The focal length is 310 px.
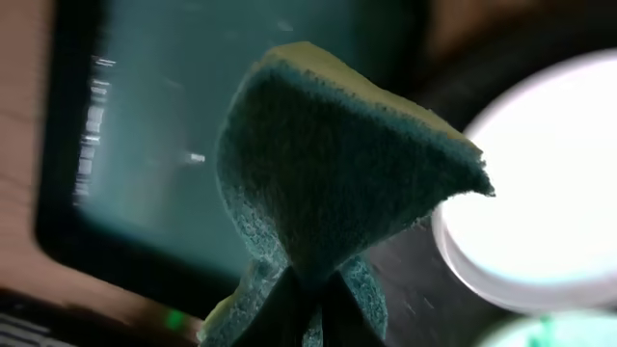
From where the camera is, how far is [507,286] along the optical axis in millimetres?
247

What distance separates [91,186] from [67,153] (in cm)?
4.0

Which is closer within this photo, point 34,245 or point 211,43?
point 211,43

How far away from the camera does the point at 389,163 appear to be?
0.076 meters

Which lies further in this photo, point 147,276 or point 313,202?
point 147,276

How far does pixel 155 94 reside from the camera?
0.212m

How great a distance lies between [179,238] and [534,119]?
10.71 inches

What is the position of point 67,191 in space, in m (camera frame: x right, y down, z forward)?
(-0.182, 0.013, 0.231)

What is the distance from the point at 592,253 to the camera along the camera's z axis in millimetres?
227

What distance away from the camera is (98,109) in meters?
0.217

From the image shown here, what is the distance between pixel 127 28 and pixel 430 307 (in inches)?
12.19

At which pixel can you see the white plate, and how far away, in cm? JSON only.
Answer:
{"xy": [540, 212], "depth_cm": 22.0}

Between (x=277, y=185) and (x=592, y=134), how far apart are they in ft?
0.719

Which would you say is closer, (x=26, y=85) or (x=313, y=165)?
(x=313, y=165)

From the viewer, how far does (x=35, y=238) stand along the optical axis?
222 millimetres

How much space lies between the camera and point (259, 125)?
0.082 metres

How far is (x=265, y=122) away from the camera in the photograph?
8.1cm

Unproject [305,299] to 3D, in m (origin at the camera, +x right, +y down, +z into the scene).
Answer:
(-0.002, 0.034, 0.084)

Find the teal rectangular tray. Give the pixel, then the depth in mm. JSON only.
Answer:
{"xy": [155, 116], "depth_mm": 218}
